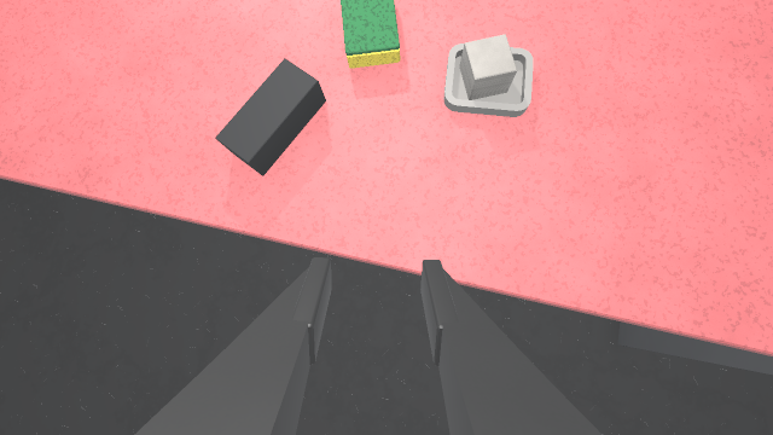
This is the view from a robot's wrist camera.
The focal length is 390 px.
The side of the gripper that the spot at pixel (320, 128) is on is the left.
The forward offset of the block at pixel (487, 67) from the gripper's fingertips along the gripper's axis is 298 millimeters.
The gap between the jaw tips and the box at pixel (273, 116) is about 309 millimeters.
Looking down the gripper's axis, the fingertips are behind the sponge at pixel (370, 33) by 350 millimeters.
